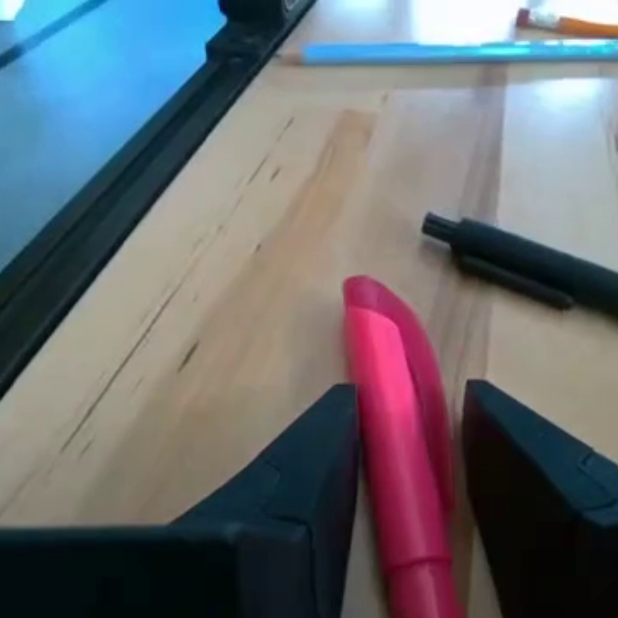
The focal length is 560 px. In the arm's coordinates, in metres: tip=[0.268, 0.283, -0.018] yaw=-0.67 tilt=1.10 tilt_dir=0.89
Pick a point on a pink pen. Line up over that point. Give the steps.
Pink pen: at (399, 436)
Where the gripper would land: (408, 407)
Error right in the image ≈ -0.003 m
Error up in the image ≈ -0.011 m
Image right, in the arm's axes = (cos(yaw), sin(yaw)) = (cos(-0.67), sin(-0.67)) = (0.784, -0.621)
Image up, in the arm's axes = (-sin(yaw), cos(yaw)) = (0.621, 0.784)
Move = error right · image right + error up · image up = -0.003 · (0.784, -0.621) + (-0.011) · (0.621, 0.784) = (-0.009, -0.007) m
Goal = tip + move = (0.268, 0.283) + (-0.009, -0.007) = (0.259, 0.276) m
Distance to move = √((-0.009)² + (-0.007)²) = 0.011 m
Lined up before the move (within 0.02 m)? 0.011 < 0.02, so yes
